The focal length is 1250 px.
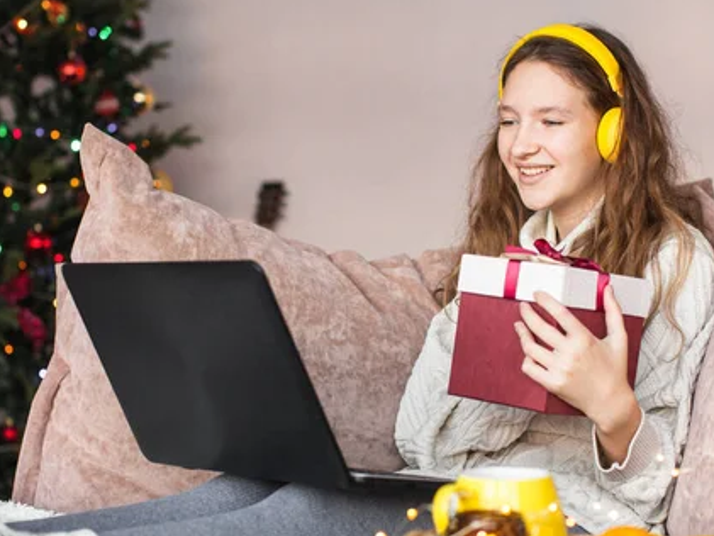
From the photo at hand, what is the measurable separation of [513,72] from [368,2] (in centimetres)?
261

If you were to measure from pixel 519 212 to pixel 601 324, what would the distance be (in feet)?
2.05

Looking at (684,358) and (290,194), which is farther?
(290,194)

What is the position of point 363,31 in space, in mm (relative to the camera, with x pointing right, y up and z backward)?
(24, 822, -4376)

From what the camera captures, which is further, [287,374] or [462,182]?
[462,182]

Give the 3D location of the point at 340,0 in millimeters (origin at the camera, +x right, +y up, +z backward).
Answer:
(-59, 933, -4399)

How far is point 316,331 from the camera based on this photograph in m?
1.87

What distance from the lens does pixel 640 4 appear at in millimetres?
3982

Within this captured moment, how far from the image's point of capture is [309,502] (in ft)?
4.69

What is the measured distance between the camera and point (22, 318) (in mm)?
3366

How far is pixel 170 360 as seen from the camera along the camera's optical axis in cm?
141

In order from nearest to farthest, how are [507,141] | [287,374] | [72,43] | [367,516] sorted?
[287,374], [367,516], [507,141], [72,43]

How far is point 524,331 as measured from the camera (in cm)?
140

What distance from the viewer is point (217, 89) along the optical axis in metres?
4.54

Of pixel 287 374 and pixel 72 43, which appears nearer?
pixel 287 374

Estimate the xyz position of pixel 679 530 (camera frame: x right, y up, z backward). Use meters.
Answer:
(0.38, -0.31, -1.46)

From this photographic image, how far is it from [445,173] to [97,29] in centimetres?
128

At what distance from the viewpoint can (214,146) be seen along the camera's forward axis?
15.0 ft

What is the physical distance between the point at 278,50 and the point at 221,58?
0.73 feet

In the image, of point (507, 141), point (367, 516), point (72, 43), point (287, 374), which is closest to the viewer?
point (287, 374)

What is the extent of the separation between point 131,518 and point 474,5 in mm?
3008

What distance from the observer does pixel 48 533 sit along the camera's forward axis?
4.14 feet

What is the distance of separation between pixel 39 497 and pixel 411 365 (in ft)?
2.02
